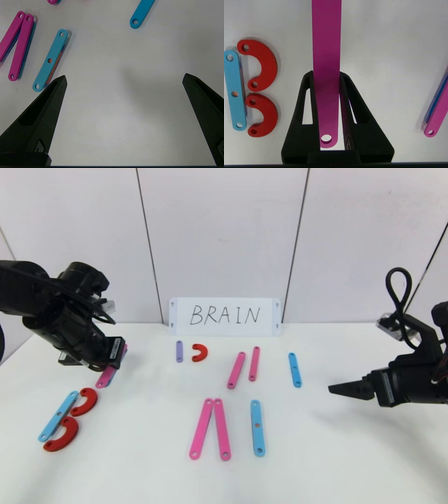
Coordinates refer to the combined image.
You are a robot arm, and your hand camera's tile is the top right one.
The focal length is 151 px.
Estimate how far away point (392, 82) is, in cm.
22.3
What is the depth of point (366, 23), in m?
0.196
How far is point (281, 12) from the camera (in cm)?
18.8
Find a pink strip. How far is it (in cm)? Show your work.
Position in the image: (326, 46)
Endpoints: (313, 74), (339, 74)
Span in pixels = 339 - 313 = 26 px
True span ≈ 2.0 cm
Distance from the camera = focal length × true span / span in pixels = 151 × 2.0 / 26 = 11.6 cm
